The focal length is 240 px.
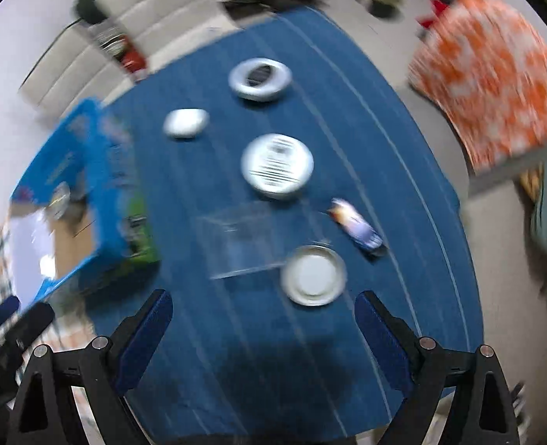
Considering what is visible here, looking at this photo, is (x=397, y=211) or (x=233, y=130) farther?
(x=233, y=130)

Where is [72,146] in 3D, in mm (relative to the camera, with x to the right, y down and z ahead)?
(-322, -126, 271)

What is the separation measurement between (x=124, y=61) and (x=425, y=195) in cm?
173.5

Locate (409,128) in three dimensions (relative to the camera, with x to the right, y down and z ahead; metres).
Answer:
(0.186, -0.128, 0.272)

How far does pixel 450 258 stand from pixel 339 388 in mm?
219

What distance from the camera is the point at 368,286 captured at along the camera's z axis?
260 millimetres

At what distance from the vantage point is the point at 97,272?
9.19 inches

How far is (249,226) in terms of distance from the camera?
290 millimetres

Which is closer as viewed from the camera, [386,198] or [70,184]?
[386,198]

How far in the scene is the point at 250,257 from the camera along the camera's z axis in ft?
0.935

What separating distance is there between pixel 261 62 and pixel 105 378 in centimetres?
36.8

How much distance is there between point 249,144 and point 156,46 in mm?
924

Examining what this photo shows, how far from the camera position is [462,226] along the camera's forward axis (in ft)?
0.814

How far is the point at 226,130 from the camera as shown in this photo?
30.9 cm

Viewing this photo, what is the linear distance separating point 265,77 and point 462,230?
33.5cm

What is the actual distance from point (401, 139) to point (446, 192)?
0.093 meters

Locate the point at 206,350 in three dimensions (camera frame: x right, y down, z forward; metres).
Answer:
(-0.088, 0.171, 0.279)

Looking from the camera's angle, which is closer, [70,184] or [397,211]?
[397,211]

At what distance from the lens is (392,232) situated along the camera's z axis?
10.35 inches

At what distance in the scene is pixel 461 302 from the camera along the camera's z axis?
0.234m

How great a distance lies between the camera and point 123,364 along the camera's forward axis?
0.198 feet
